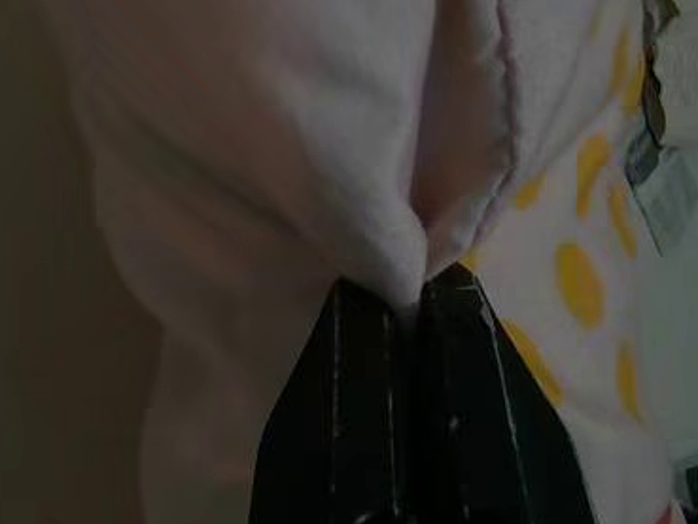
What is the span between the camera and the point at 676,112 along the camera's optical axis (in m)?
0.759

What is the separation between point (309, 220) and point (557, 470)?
0.036m

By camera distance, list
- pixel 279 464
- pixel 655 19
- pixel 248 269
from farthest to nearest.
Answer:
1. pixel 655 19
2. pixel 248 269
3. pixel 279 464

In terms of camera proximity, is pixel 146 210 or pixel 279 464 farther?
pixel 146 210

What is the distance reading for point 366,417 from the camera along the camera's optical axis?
7.6 cm

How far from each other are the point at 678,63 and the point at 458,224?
762mm

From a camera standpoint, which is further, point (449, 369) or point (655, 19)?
point (655, 19)

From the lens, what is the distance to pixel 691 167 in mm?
825

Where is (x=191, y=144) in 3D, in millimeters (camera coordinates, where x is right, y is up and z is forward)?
(-21, 15, 100)

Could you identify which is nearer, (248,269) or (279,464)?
(279,464)

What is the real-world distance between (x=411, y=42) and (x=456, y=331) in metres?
0.031

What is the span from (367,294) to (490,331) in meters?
0.014

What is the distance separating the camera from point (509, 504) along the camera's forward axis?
0.222 ft

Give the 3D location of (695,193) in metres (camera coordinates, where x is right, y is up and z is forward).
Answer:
(0.370, 0.073, 0.822)

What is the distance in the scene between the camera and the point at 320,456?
0.239ft

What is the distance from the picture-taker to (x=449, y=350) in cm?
8.0

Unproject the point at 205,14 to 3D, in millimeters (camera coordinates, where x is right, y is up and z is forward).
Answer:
(-15, 26, 80)

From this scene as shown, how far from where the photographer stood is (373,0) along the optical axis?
79 mm

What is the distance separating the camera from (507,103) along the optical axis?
84 mm

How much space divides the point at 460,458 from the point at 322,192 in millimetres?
30

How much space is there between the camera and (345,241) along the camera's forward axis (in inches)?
3.34

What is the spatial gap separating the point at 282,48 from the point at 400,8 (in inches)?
0.53

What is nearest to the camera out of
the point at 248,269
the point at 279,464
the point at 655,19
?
the point at 279,464
